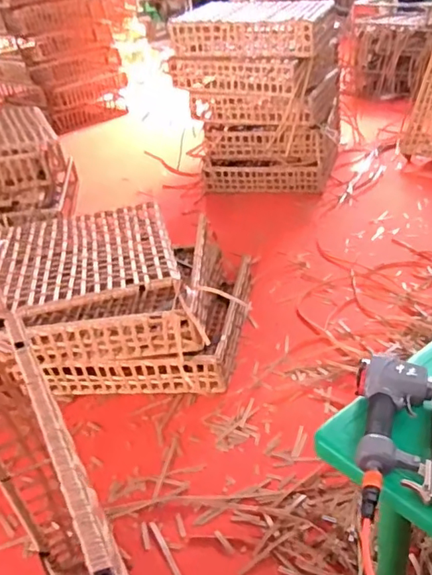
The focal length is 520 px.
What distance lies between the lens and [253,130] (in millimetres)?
2804

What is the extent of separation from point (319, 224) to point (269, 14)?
94.1cm

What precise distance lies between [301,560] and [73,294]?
3.069 ft

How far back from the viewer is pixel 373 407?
28.45 inches

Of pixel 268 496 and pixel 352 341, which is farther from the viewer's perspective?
pixel 352 341

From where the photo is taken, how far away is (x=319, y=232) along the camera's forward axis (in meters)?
2.367

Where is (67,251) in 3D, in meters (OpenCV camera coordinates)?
(-0.434, -0.094, 1.757)

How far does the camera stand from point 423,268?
2.002 m

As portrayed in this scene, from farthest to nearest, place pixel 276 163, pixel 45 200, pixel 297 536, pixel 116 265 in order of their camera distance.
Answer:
pixel 276 163 > pixel 45 200 > pixel 116 265 > pixel 297 536

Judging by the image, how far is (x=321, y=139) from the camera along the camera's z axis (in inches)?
109.49

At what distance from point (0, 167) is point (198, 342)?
1.239 meters

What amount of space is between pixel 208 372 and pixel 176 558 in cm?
54.1

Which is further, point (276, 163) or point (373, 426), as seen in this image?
point (276, 163)

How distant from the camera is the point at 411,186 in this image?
271.5 centimetres

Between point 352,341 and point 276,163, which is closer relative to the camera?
point 352,341

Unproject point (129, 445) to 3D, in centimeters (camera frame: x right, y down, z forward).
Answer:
(-22.3, 43.7, 143.2)

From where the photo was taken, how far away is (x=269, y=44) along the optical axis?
2448 mm

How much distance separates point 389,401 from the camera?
72.6cm

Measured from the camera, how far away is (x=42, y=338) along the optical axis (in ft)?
4.776

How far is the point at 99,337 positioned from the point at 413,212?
1679 mm

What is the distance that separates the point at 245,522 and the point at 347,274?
116.6 centimetres

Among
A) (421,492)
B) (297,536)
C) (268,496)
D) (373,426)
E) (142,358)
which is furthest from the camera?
(142,358)

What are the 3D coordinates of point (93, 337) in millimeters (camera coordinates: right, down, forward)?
(-310, 147, 1477)
